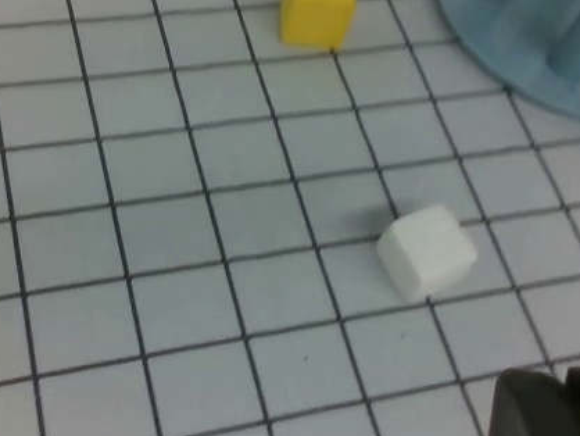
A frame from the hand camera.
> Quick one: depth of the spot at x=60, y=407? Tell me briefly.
Around 387 millimetres.
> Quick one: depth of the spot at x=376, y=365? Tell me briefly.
Around 437 millimetres.
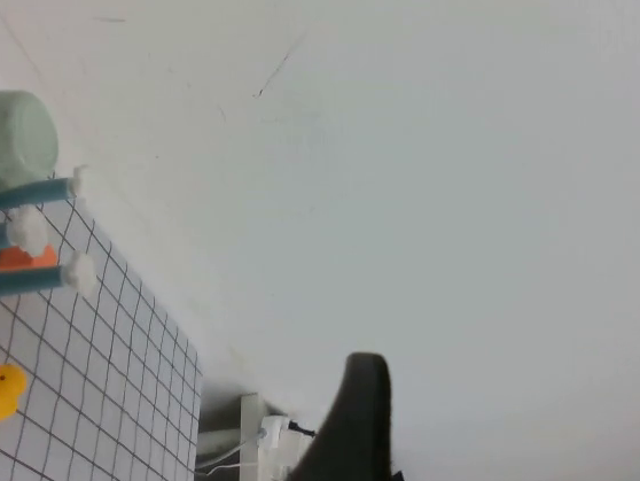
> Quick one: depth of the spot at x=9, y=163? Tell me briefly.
Around 424 millimetres.
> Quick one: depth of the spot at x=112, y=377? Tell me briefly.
Around 789 millimetres.
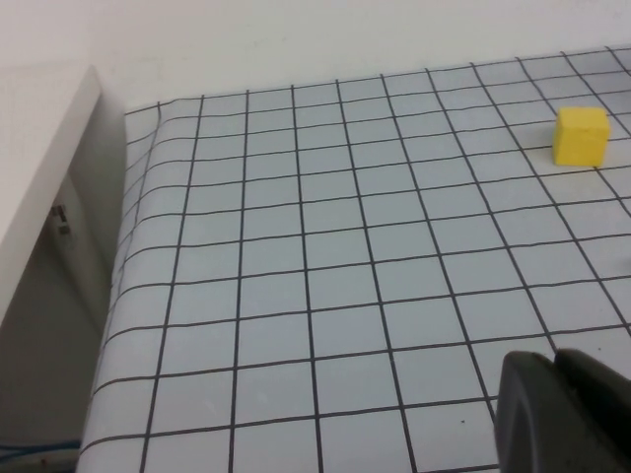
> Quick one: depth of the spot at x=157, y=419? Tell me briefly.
Around 368 millimetres.
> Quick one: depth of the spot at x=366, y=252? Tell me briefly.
Around 473 millimetres.
